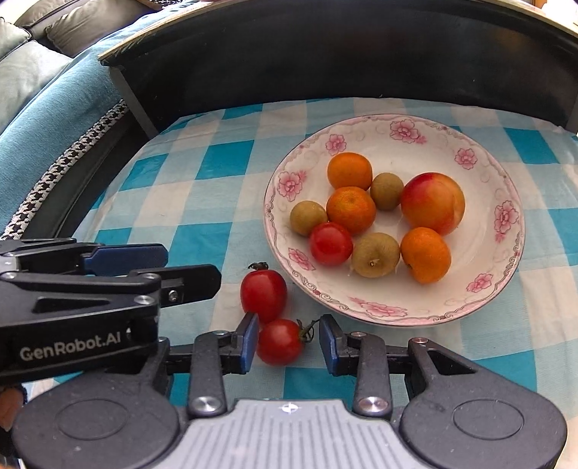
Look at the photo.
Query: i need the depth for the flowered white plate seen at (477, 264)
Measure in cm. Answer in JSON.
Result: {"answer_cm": 15.3}
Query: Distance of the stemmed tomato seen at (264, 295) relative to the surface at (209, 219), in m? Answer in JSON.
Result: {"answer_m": 0.108}
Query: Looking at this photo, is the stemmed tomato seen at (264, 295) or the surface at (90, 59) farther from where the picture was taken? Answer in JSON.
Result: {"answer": "surface at (90, 59)"}
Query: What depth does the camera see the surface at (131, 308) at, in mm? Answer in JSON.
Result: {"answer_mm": 77}
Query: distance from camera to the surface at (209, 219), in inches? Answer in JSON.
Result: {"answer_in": 9.6}
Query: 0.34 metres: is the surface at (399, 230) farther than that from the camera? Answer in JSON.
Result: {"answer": false}
